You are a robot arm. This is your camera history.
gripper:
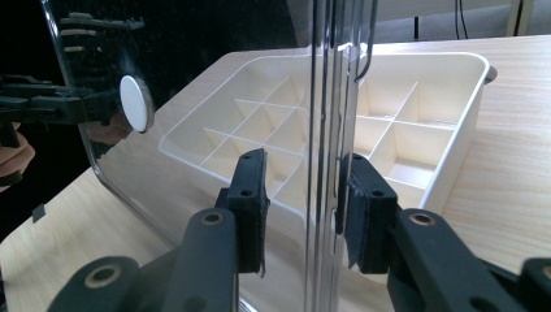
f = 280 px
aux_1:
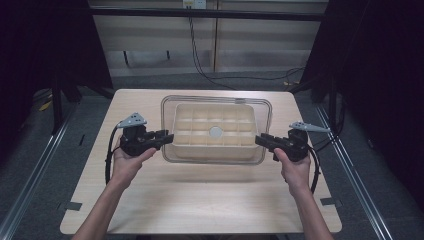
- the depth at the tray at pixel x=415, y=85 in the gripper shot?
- ~11.0 inches
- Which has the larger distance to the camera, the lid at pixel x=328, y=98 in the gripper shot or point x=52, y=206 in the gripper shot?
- Point x=52, y=206 in the gripper shot
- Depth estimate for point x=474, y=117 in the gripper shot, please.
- ~9.2 inches
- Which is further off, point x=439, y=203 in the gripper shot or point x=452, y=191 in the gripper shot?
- Point x=452, y=191 in the gripper shot
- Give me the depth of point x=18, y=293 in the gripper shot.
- ~14.3 inches
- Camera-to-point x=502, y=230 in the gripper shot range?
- ~8.0 inches
